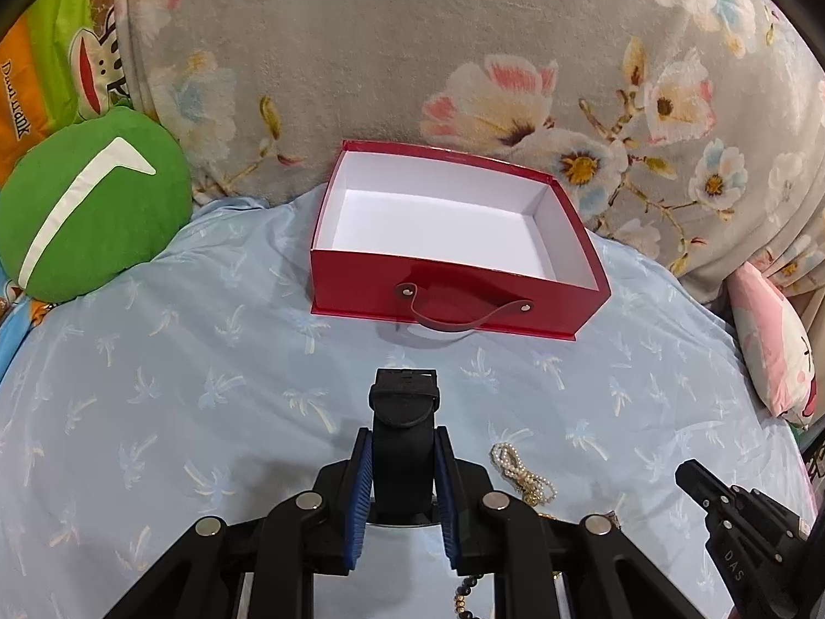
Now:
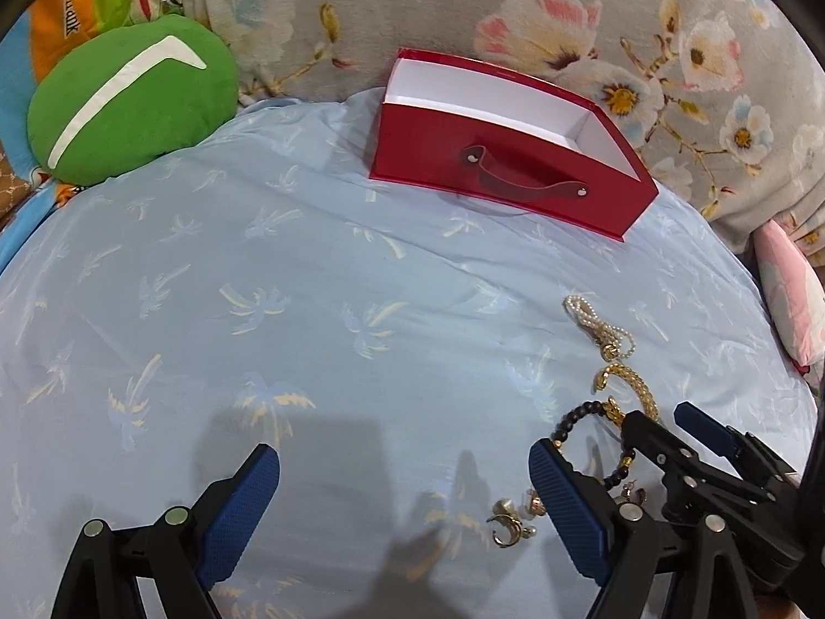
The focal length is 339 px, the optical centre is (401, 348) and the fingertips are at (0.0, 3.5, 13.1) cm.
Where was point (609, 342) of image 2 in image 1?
[531, 491]
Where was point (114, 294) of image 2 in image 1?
[100, 457]
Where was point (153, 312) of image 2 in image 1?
[135, 483]
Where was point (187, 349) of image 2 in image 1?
[168, 523]
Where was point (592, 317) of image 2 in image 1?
[516, 468]
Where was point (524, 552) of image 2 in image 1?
out of view
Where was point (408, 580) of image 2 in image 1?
out of view
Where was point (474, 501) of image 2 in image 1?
out of view
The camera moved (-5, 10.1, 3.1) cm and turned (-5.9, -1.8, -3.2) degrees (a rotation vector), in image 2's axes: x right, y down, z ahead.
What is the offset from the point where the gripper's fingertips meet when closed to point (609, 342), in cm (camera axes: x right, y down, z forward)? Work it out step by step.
Match in image 1: (531, 491)
Lens distortion: too large to triangulate
Depth ≈ 22.3 cm
Right of the camera ≈ 15.9 cm
Down from the camera ≈ -0.5 cm
Offset = (right, down, depth) − fingertips = (15.9, -0.5, 22.3) − (0.0, 3.5, 13.1) = (15.9, -4.0, 9.2) cm
Between the fingers? no
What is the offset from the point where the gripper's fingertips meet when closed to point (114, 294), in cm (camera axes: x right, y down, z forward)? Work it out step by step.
Match in image 1: (100, 457)
Lens distortion: too large to triangulate
Depth ≈ 18.5 cm
Right of the camera ≈ -21.6 cm
Down from the camera ≈ -4.1 cm
Offset = (right, down, depth) − fingertips = (-21.6, -4.1, 18.5) − (0.0, 3.5, 13.1) = (-21.6, -7.6, 5.4) cm
Between the fingers? no
